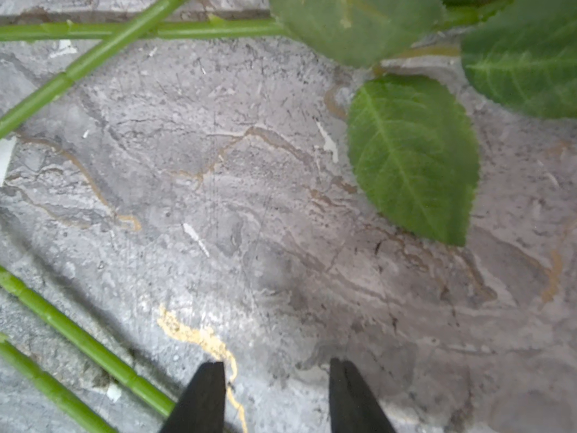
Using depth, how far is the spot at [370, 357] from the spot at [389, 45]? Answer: Around 9.1 cm, point to point.
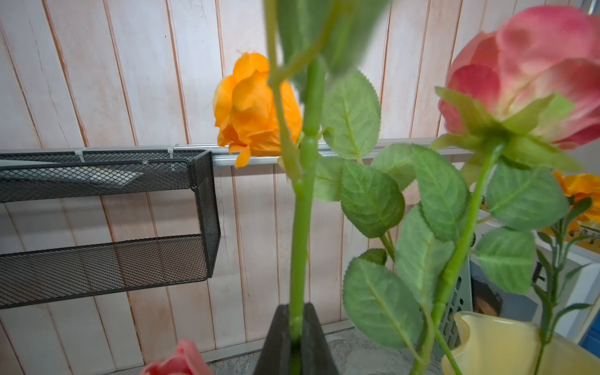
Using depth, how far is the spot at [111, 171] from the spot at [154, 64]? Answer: Around 16.4 cm, point to point.
